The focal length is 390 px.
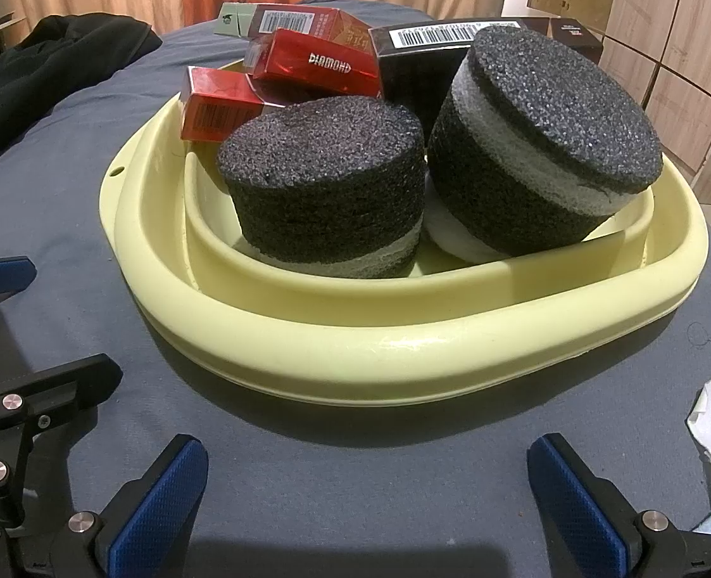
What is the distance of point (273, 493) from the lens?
100mm

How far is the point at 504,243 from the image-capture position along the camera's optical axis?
117 mm

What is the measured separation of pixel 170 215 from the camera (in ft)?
0.492

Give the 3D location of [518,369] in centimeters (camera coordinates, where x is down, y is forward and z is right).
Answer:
(2.0, 9.1, 4.1)

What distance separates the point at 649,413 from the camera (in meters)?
0.108

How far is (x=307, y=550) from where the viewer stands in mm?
88

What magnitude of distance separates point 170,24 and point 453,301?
1561 millimetres

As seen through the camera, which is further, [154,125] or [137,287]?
[154,125]

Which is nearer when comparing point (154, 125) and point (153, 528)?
point (153, 528)

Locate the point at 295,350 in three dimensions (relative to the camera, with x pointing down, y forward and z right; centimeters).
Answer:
(1.4, 8.7, -1.3)

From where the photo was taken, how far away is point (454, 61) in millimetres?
122

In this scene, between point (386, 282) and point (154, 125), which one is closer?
point (386, 282)

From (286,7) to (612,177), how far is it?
0.193 meters

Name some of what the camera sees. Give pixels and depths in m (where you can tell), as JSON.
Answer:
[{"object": "pale yellow basin", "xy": [427, 337], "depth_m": 0.087}, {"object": "black garment", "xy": [47, 59]}, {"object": "dark box", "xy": [427, 52], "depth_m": 0.119}]

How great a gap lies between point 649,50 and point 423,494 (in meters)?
1.726

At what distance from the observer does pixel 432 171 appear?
0.405 ft

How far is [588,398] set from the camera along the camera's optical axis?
4.46 inches

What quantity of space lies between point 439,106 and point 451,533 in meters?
0.143
